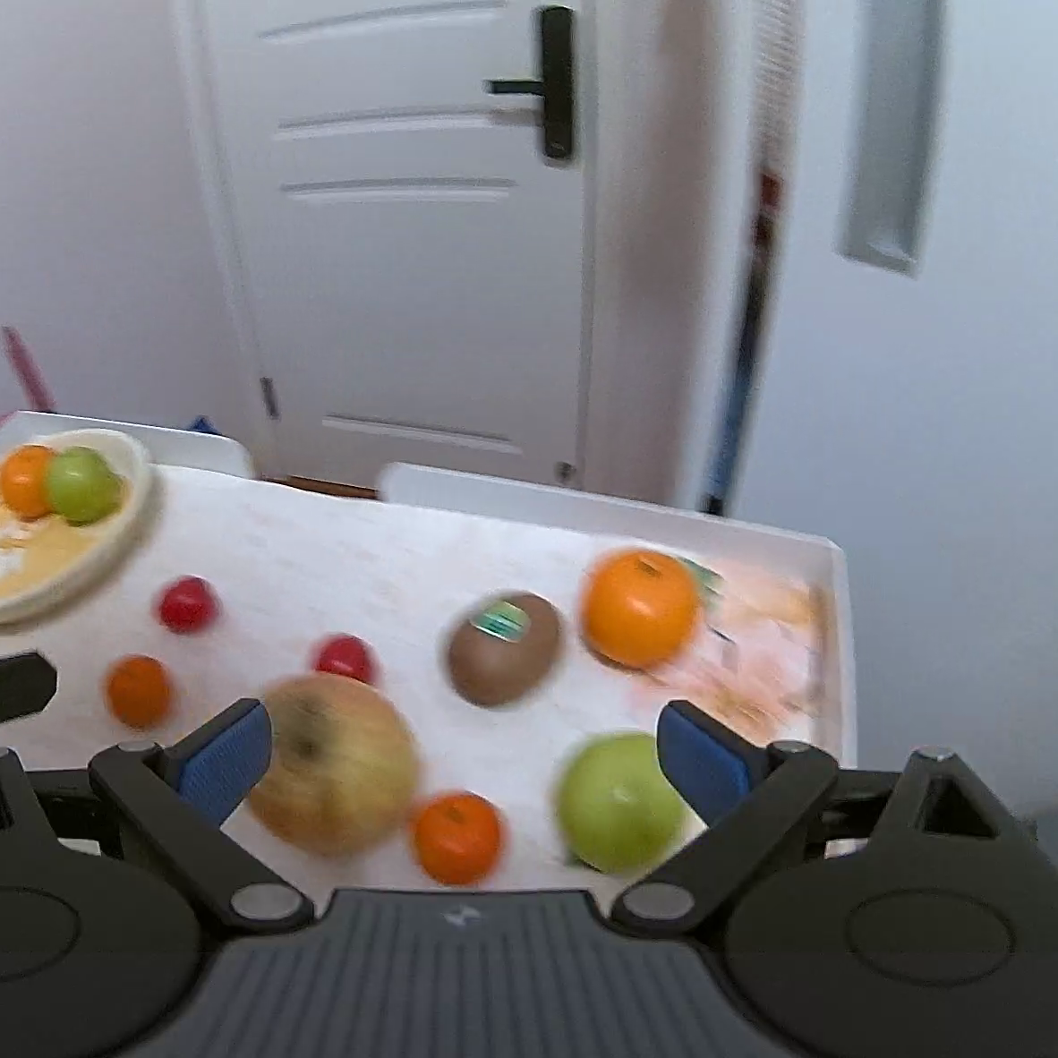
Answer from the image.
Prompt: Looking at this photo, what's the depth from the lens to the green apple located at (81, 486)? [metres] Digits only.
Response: 0.402

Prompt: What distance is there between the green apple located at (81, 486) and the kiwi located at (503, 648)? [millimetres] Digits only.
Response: 310

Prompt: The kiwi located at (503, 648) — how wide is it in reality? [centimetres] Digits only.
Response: 6.0

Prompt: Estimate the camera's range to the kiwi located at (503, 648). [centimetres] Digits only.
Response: 29.6

